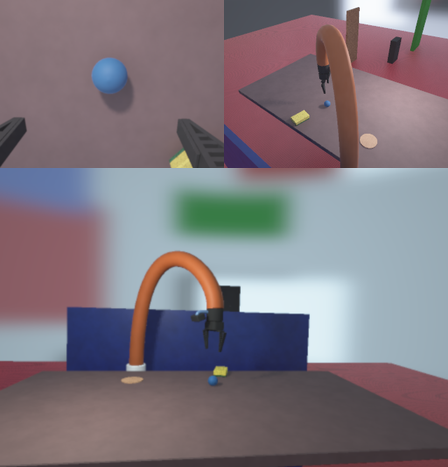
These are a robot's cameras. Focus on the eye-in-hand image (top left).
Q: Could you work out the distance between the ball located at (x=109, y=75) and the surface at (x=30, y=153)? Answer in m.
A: About 0.172m apart.
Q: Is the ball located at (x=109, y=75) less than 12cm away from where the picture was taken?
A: No
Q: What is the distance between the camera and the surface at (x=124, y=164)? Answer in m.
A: The camera is 0.303m from the surface at (x=124, y=164).
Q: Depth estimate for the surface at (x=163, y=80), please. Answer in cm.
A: It's 26.6cm away.
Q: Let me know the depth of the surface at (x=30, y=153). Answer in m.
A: It's 0.306m away.
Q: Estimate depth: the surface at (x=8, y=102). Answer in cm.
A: The camera is 28.5cm from the surface at (x=8, y=102).
